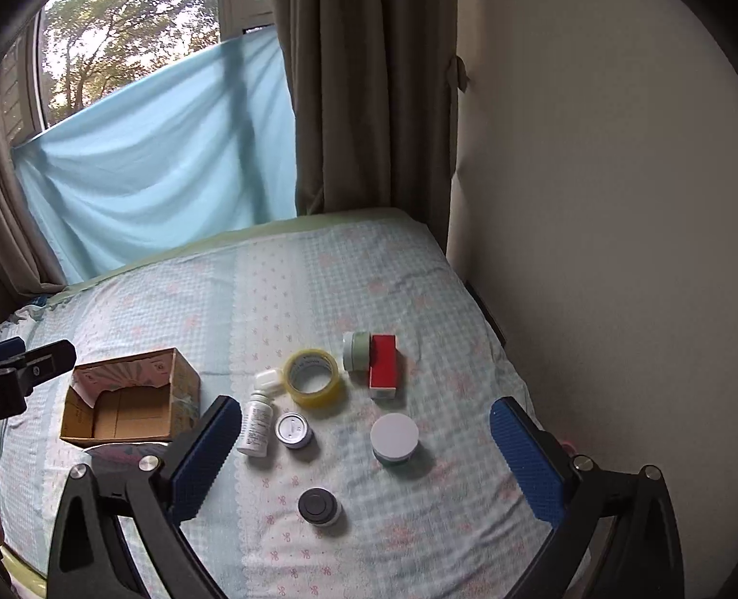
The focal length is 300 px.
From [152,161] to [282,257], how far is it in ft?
2.231

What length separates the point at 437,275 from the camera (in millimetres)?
683

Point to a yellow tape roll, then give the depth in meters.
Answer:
(313, 377), 0.505 meters

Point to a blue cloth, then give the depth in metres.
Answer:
[162,180], 0.820 metres

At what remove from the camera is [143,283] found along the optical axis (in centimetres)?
68.7

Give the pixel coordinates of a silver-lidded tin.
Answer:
[294,430]

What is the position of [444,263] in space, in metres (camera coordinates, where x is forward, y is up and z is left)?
(0.728, 0.092, -0.191)

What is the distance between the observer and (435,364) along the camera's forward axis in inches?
20.01

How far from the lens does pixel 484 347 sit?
0.532 m

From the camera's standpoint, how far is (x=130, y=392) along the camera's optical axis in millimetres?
452

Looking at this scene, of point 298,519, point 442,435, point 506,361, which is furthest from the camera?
point 506,361

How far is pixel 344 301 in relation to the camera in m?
0.621

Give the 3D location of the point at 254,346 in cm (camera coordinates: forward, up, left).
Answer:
(54.5, -9.1, 22.6)

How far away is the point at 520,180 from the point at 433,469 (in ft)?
2.017

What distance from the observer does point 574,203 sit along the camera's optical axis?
43.6 centimetres

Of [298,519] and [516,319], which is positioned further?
[516,319]

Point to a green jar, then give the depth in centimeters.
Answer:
(356, 351), 47.1 centimeters

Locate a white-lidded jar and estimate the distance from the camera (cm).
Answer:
[393, 439], 37.4 cm

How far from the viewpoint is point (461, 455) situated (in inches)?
15.40

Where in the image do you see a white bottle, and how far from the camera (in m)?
[257, 422], 0.403 m

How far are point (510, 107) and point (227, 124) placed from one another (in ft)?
2.770

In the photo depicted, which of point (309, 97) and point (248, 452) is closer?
point (248, 452)

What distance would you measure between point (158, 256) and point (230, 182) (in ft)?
1.213
